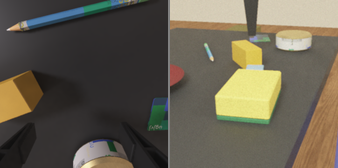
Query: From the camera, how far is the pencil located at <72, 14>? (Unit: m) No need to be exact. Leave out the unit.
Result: 0.10
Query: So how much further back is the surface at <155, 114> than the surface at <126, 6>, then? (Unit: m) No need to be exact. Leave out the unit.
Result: 0.05
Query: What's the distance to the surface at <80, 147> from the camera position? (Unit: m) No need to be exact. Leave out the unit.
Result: 0.16
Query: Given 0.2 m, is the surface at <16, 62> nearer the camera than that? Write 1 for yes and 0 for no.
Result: 1
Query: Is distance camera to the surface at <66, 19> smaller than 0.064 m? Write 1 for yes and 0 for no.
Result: 0
